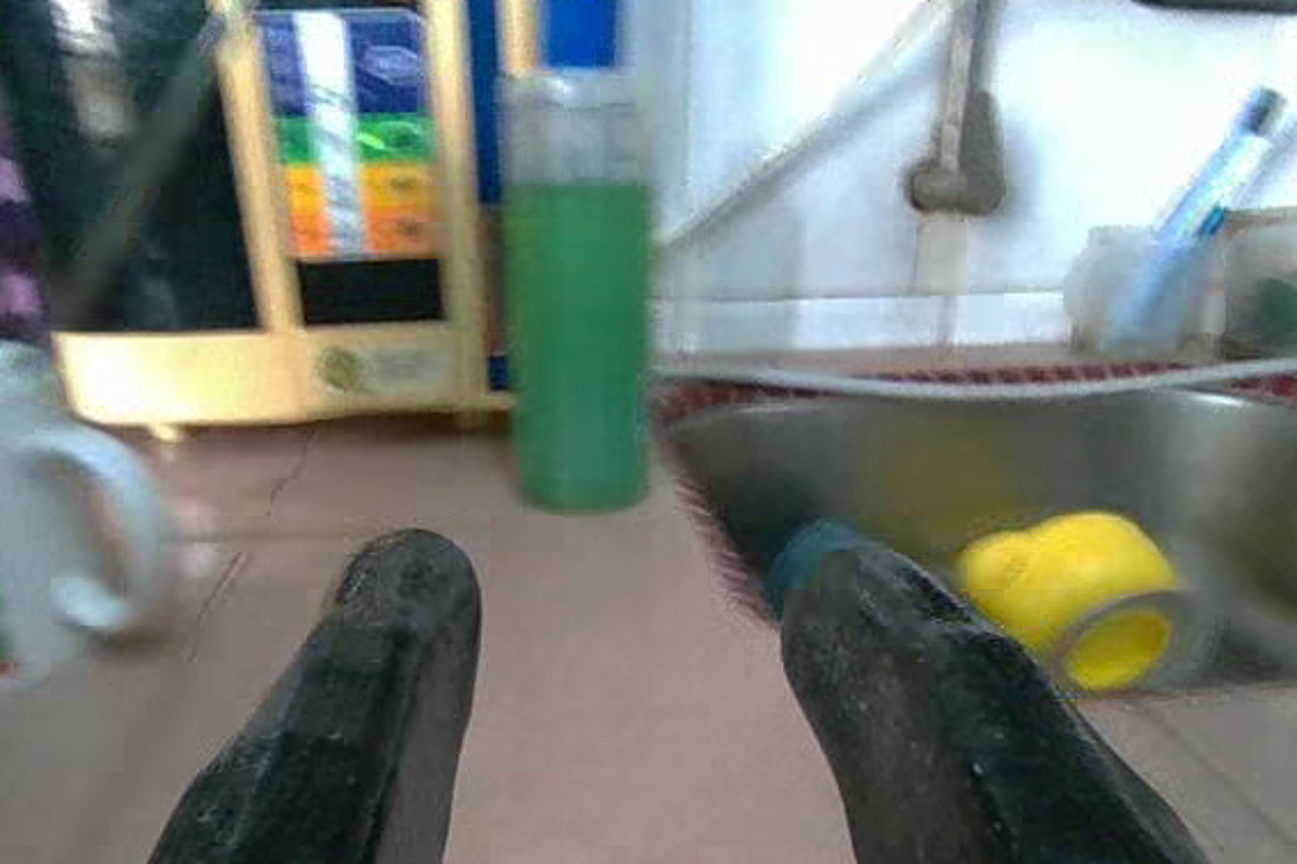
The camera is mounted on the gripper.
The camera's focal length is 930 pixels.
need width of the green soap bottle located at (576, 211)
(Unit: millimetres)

Somewhere near 54 mm.

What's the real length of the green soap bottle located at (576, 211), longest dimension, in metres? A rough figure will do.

around 0.16 m

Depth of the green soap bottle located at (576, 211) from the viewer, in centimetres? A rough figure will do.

Depth: 33 cm.

